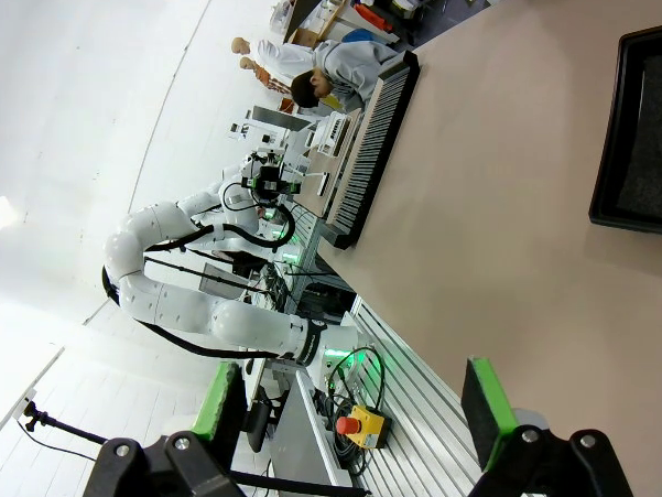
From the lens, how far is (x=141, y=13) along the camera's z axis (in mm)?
4043

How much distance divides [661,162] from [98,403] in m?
3.931

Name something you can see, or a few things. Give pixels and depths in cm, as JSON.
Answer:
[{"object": "rack", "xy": [367, 151], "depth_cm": 95.1}]

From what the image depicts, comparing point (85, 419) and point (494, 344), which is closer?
point (494, 344)

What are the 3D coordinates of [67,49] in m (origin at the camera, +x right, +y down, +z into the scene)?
(-3.469, -2.633, 3.918)

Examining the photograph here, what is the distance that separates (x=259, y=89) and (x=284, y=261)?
3.314 metres

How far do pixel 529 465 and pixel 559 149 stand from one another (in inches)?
14.85

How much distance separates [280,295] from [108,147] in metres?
3.715

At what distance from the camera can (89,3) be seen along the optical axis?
382.1 centimetres

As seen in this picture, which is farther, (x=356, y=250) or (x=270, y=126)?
(x=270, y=126)

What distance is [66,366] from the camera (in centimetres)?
323.7

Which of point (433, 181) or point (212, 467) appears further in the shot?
point (433, 181)

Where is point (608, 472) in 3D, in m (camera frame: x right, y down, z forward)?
(0.067, 0.054, 0.067)

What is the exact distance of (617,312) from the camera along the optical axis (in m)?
0.248

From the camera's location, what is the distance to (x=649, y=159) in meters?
0.239

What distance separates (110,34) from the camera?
4021 millimetres

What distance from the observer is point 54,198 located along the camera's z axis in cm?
440.3

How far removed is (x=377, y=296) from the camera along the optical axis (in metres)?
0.693
